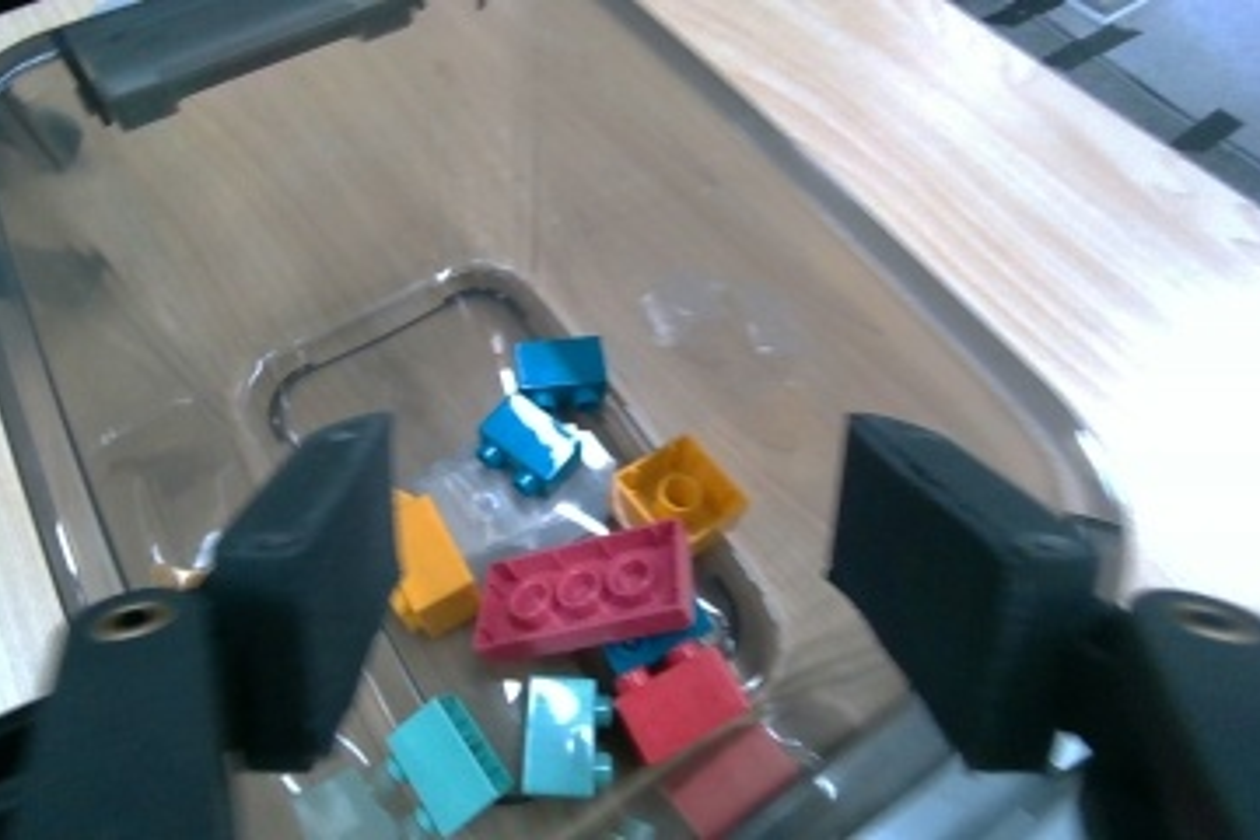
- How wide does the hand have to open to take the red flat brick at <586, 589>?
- I'd say 2.9 centimeters.
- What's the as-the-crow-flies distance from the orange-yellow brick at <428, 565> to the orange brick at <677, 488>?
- Close to 8.2 centimeters.
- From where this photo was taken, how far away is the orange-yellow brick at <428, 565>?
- That's 23.2 centimeters.
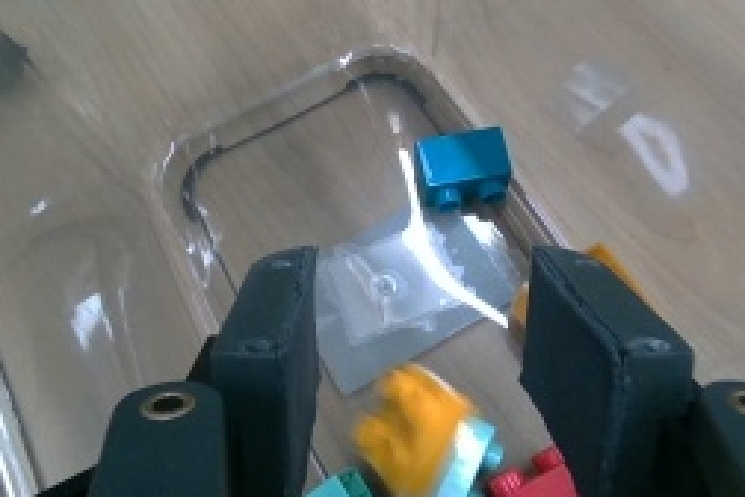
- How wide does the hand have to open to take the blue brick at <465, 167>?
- I'd say 3.3 centimeters.
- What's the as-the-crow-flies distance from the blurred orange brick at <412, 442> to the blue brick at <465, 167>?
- Close to 9.6 centimeters.
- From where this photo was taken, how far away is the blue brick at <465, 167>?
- That's 22.6 centimeters.
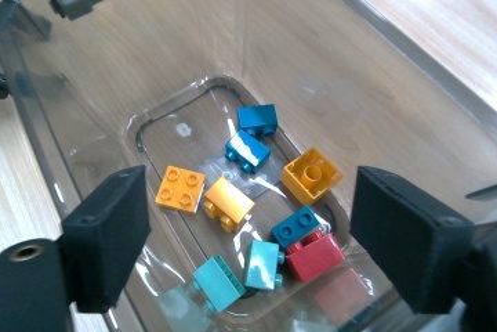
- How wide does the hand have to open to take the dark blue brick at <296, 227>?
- I'd say 1.6 centimeters.
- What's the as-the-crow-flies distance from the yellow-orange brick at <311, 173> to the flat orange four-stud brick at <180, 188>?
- Close to 10.2 centimeters.
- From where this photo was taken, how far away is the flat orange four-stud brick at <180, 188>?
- That's 23.3 centimeters.
